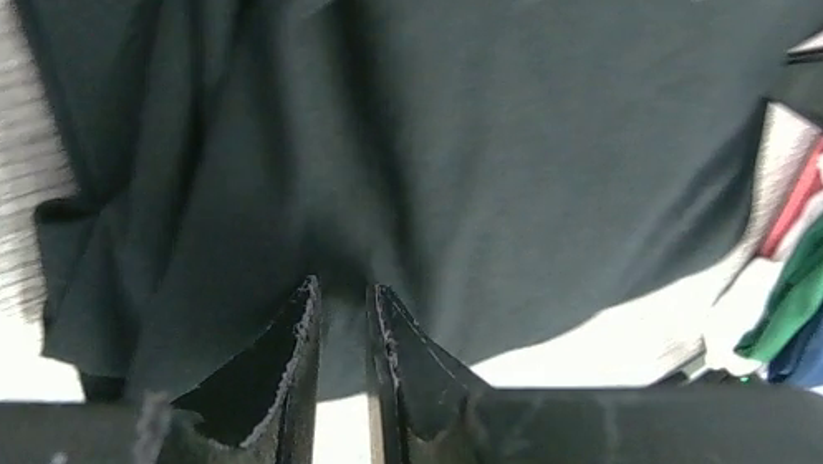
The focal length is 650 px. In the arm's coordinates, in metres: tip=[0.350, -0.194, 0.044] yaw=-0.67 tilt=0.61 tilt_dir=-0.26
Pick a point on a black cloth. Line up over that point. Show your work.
Black cloth: at (452, 55)
Going straight down, the gripper lands at: (309, 247)
Error right in the image ≈ 0.042 m
Error up in the image ≈ 0.040 m
Image right, in the arm's axes = (cos(yaw), sin(yaw)) = (cos(-0.67), sin(-0.67)) = (0.784, -0.621)
Image up, in the arm's axes = (-sin(yaw), cos(yaw)) = (0.621, 0.784)
Move = error right × image right + error up × image up = 0.042 × (0.784, -0.621) + 0.040 × (0.621, 0.784) = (0.058, 0.005) m
Target = tip + move = (0.350, -0.194) + (0.058, 0.005) = (0.408, -0.189) m
Distance to move = √(0.058² + 0.005²) = 0.058 m
Lined up before the move (within 0.02 m)? 0.058 ≥ 0.02, so no
